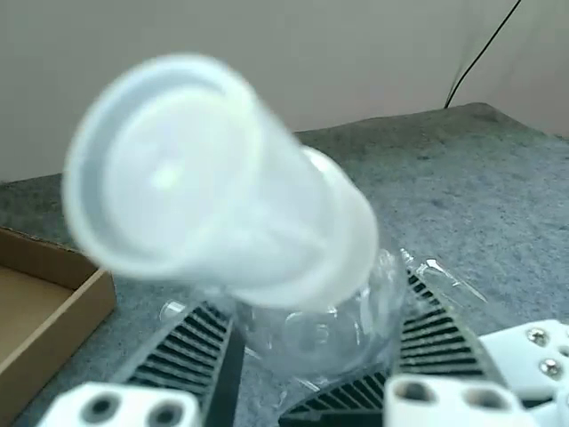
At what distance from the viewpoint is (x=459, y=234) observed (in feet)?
1.320

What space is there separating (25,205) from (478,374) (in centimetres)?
45.4

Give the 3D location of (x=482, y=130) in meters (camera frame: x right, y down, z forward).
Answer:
(0.301, -0.124, 0.612)

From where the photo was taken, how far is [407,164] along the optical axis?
0.516 metres

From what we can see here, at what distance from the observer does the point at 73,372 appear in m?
0.267

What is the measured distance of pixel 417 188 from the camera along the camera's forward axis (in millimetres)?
469

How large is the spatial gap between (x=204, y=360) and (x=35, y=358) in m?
0.203

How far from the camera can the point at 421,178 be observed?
1.603 ft

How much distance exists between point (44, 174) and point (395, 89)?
0.498m

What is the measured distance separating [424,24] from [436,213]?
0.318 metres

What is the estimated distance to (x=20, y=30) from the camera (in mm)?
367

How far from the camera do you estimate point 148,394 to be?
0.075m

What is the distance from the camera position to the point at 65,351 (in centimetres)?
26.6

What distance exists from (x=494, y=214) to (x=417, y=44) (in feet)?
1.001

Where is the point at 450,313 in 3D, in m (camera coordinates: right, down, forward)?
(0.039, 0.024, 0.095)

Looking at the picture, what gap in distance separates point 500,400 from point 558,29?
0.841 m

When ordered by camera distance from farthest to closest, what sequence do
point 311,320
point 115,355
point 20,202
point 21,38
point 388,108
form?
point 388,108 > point 20,202 > point 21,38 > point 115,355 > point 311,320

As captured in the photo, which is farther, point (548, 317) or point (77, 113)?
point (77, 113)

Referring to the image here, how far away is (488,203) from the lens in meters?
0.449

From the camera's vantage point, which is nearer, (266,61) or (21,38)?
(21,38)

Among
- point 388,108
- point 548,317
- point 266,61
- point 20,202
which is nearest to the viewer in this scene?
point 548,317

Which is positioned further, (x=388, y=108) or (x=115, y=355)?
(x=388, y=108)

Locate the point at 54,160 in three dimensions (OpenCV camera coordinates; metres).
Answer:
(-0.252, -0.057, 0.442)
